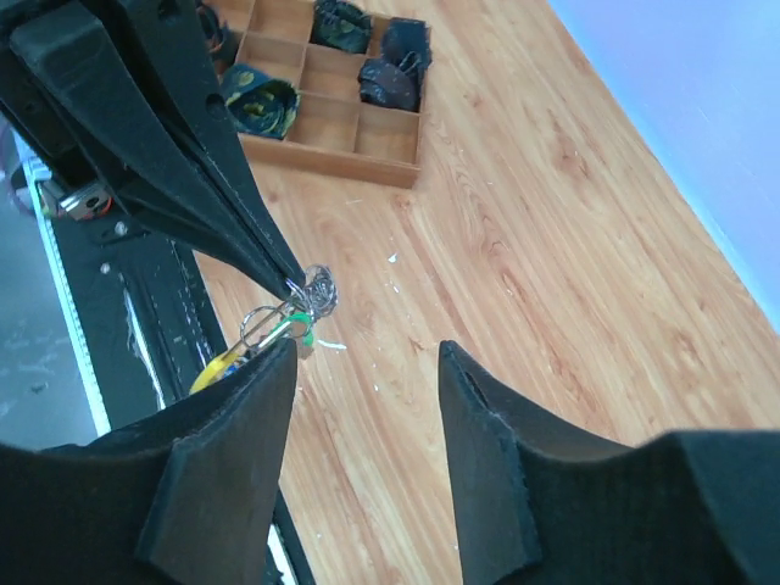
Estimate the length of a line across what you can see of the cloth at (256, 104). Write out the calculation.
Physical span ≈ 7.2 cm
Edge pixels: (245, 132), (267, 77)
Span in the image = √((267 - 245)² + (132 - 77)²) = 59 px
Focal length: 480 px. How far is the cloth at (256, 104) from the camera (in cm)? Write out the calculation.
Depth = focal length × physical span / span in the image = 480 × 7.2 / 59 = 58.6 cm
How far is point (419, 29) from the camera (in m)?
0.649
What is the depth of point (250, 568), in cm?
10.1
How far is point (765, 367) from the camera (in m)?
0.648
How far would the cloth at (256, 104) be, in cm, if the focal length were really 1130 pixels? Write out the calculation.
Depth = focal length × physical span / span in the image = 1130 × 7.2 / 59 = 137.9 cm
